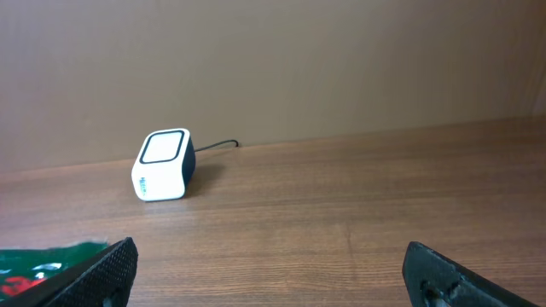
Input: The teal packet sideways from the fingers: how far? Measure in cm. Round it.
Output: About 33 centimetres left.
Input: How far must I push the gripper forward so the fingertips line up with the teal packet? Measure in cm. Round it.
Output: Close to 20 centimetres.
